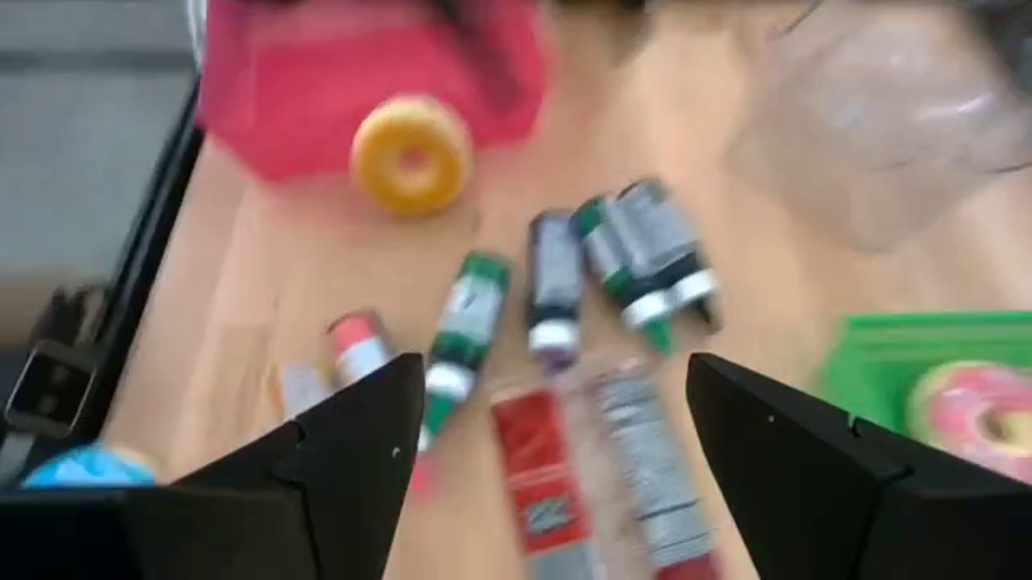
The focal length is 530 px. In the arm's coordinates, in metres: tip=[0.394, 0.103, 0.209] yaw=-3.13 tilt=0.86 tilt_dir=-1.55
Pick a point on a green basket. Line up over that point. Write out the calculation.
Green basket: pixel (894, 345)
Going straight down, the gripper lands at: (539, 497)
Error right in the image ≈ 0.221 m
Error up in the image ≈ 0.084 m
Image right, in the arm's axes = (cos(yaw), sin(yaw)) = (cos(-3.13), sin(-3.13)) = (-1.000, -0.012)
Image up, in the arm's axes = (-sin(yaw), cos(yaw)) = (0.012, -1.000)
Move = error right × image right + error up × image up = 0.221 × (-1.000, -0.012) + 0.084 × (0.012, -1.000) = (-0.220, -0.087) m
New position = tip + move = (0.394, 0.103) + (-0.220, -0.087) = (0.174, 0.016) m
Length of the move = √((-0.220)² + (-0.087)²) = 0.237 m
Already lined up (within 0.02 m)? 0.237 ≥ 0.02, so no
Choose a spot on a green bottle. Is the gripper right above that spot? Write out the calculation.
Green bottle: pixel (468, 327)
Going straight down, the gripper lands at: (539, 497)
Error right in the image ≈ -0.043 m
Error up in the image ≈ 0.096 m
Image right, in the arm's axes = (cos(yaw), sin(yaw)) = (cos(-3.13), sin(-3.13)) = (-1.000, -0.012)
Image up, in the arm's axes = (-sin(yaw), cos(yaw)) = (0.012, -1.000)
Move = error right × image right + error up × image up = -0.043 × (-1.000, -0.012) + 0.096 × (0.012, -1.000) = (0.044, -0.095) m
New position = tip + move = (0.394, 0.103) + (0.044, -0.095) = (0.438, 0.008) m
Length of the move = √(0.044² + (-0.095)²) = 0.105 m
Lined up (within 0.02 m)? 0.105 ≥ 0.02, so no
